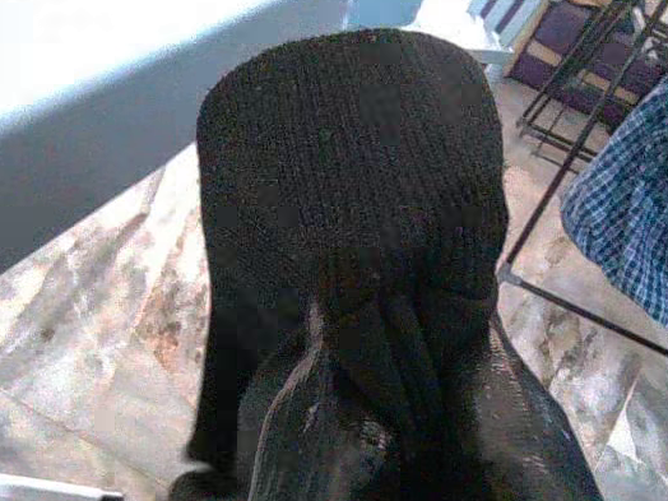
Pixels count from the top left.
1. what depth is the point at (544, 321) at
Measure in centimetres.
114.7cm.
2. Give me the difference in range between the point at (107, 301) and the point at (625, 233), the first being farther. Measure in centimetres.
17.7cm.
3. I'd like the distance from the camera to the point at (427, 149). Measure in centimetres.
6.5cm.
4. depth from camera for the point at (74, 355)
Measure in centimetres.
80.8cm.
5. So how far away from us is the point at (333, 101) in this picture in centimetres?
6.9cm.
